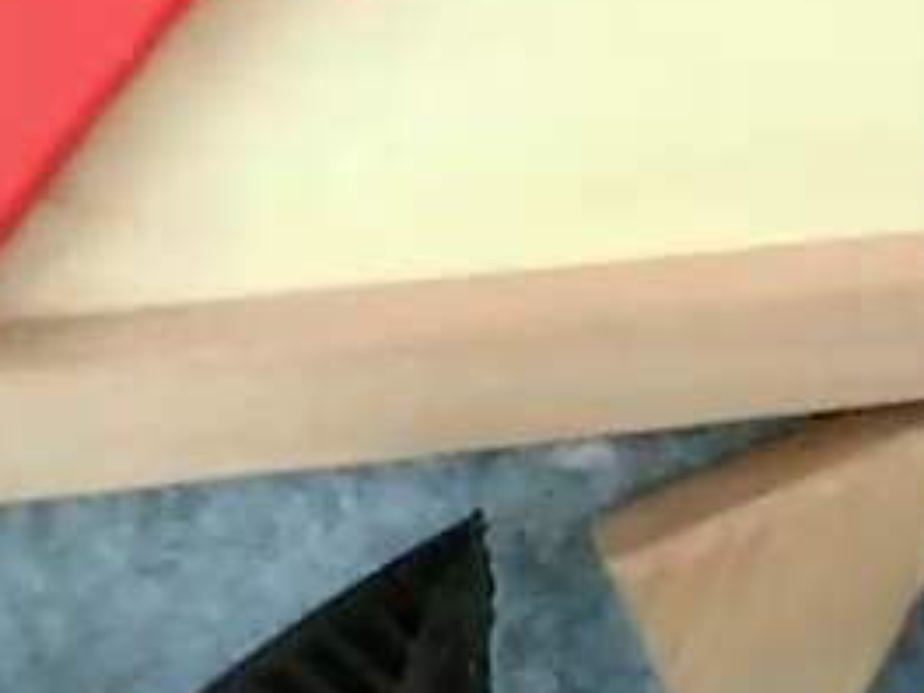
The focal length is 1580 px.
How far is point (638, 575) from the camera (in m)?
0.116
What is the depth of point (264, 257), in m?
0.107
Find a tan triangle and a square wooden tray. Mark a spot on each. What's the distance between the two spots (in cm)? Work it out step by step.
Tan triangle: pixel (771, 575), depth ≈ 11.7 cm
Square wooden tray: pixel (701, 57), depth ≈ 10.6 cm
Difference across the image ≈ 3.7 cm
Depth difference = 11.7 - 10.6 = 1.1 cm
Distance = √(difference across the image² + depth difference²) = √(3.7² + 1.1²) = 3.9 cm
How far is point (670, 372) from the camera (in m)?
0.109
